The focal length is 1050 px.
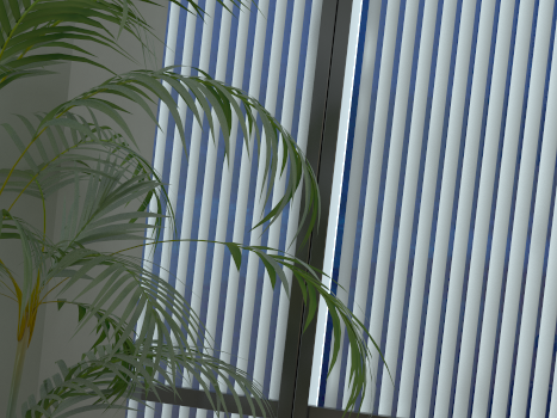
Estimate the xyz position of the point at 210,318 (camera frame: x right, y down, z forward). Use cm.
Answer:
(-30, 49, 475)

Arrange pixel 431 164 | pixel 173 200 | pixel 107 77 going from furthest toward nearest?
pixel 173 200
pixel 431 164
pixel 107 77

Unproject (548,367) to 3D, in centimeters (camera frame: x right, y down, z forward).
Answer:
(113, 66, 429)

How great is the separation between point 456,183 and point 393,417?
1042mm

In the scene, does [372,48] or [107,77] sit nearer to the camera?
[107,77]

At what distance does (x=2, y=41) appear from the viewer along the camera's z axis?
3105 millimetres

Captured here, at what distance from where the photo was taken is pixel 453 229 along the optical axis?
451 cm

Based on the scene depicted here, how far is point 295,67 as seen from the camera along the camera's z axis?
4.69 metres

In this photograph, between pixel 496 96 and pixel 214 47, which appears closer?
pixel 496 96

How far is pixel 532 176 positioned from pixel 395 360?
3.21 feet

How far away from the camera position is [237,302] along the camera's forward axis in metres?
4.76

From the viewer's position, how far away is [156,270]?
488cm

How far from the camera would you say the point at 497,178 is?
446 cm

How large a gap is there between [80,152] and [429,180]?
145cm

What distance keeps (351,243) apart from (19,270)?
1399mm

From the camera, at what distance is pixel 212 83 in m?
2.73

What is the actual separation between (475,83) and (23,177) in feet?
6.28

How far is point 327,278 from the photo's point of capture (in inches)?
181

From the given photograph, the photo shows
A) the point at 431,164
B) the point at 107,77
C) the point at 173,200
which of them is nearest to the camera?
the point at 107,77

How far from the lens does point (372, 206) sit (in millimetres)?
4556

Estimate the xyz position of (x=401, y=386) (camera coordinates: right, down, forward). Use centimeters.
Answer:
(53, 77, 450)

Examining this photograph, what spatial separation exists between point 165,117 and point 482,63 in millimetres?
1436

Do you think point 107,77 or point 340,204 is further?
point 340,204
